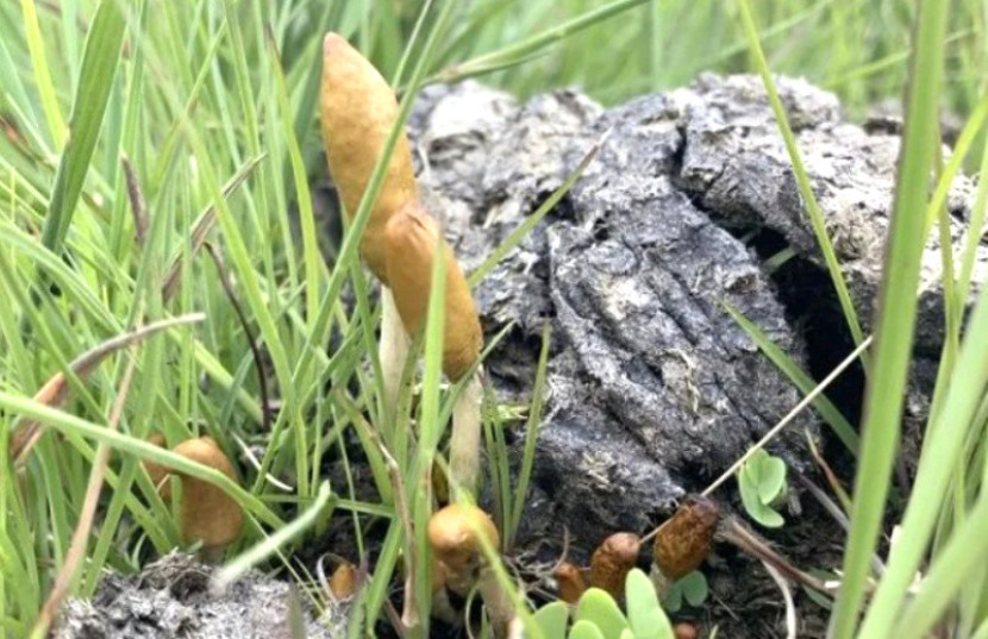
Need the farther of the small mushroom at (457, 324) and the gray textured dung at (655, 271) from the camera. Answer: the gray textured dung
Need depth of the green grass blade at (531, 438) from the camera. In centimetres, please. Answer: approx. 31.8 cm
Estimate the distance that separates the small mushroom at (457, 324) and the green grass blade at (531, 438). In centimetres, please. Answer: approx. 3.2 cm
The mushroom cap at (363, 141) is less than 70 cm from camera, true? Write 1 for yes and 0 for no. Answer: 1
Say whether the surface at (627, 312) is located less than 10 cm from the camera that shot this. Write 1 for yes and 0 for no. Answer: 0
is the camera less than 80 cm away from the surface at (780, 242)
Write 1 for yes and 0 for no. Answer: 1
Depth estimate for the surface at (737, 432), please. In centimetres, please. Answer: approx. 33.3 cm
